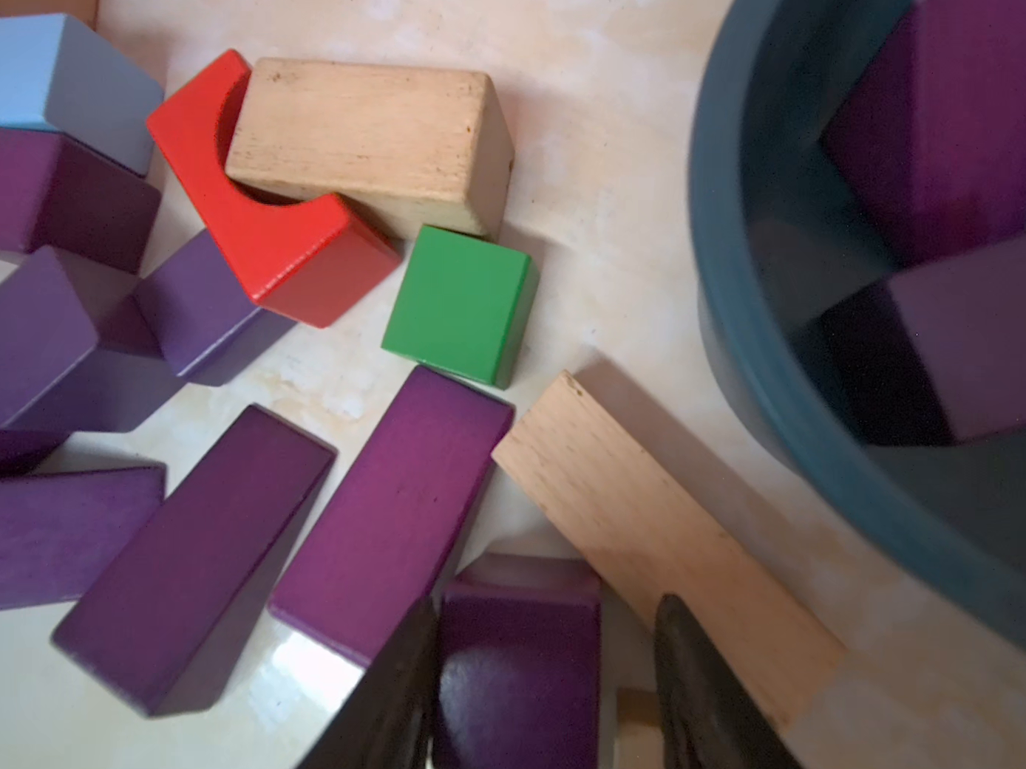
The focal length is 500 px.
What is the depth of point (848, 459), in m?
0.053
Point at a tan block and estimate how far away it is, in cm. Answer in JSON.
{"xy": [392, 136], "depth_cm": 11.1}
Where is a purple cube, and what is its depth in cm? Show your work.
Position in the image: (520, 620)
Endpoints: (442, 666), (599, 675)
Size in pixels = sqrt((599 - 442)**2 + (675 - 666)**2) = 157 px
True size ~ 2.7 cm
Distance = focal length * true size / size in pixels = 500 * 2.7 / 157 = 8.6 cm
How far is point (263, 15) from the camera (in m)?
0.159
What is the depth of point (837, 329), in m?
0.110
